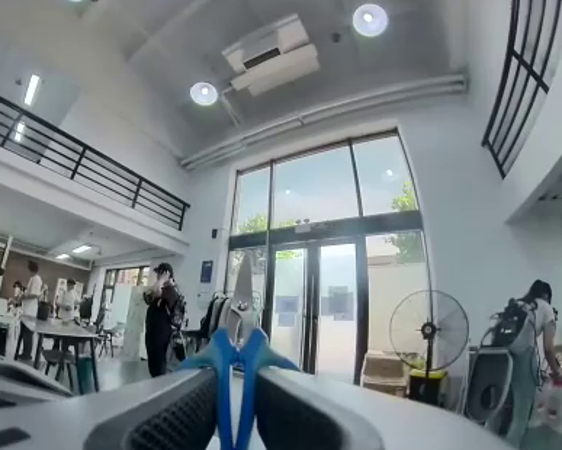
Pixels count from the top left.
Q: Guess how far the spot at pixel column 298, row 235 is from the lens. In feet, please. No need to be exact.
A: 14 feet
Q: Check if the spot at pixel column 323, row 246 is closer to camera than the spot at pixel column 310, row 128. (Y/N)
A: Y
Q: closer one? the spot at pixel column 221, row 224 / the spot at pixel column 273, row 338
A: the spot at pixel column 273, row 338
